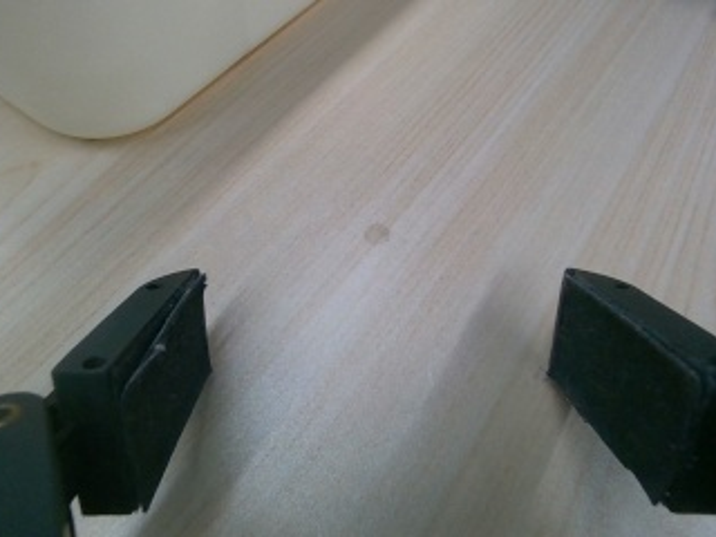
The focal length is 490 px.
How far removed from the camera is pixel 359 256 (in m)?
0.118

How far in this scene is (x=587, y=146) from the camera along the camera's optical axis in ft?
0.460

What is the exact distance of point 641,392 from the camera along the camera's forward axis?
0.067 meters

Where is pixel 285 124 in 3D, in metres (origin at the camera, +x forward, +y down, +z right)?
(0.138, -0.041, -0.021)

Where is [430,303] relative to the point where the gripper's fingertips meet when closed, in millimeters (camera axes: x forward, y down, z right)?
(-1, 0, 13)

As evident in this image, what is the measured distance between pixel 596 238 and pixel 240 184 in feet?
0.301

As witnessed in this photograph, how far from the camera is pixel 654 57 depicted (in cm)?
16.2

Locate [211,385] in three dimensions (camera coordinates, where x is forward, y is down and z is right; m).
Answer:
(0.100, 0.025, -0.031)

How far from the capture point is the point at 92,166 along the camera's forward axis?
0.127 metres

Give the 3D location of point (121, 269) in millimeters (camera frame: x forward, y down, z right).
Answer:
(112, 0, -56)

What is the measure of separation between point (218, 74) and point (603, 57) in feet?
0.402

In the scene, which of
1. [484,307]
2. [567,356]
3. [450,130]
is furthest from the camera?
[450,130]

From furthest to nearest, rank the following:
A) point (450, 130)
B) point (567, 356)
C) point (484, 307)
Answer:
point (450, 130)
point (484, 307)
point (567, 356)

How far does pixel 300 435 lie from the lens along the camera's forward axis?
3.81 inches

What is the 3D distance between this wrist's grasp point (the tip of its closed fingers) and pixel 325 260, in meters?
0.015

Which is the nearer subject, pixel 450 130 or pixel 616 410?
pixel 616 410

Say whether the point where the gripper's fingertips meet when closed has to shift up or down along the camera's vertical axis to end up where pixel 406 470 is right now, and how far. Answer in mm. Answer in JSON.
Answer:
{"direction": "down", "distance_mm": 32}

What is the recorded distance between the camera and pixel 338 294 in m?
0.113

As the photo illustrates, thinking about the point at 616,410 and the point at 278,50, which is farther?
the point at 278,50

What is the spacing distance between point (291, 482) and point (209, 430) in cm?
1.9

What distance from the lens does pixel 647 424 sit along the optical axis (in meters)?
0.066

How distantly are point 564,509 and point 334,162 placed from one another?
95 millimetres

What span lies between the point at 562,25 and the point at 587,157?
60 millimetres

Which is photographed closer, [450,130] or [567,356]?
[567,356]

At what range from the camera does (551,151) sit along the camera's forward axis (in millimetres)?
139

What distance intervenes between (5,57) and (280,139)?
0.068 meters

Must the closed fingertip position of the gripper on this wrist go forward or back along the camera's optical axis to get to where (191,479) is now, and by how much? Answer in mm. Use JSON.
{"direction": "back", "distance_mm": 22}
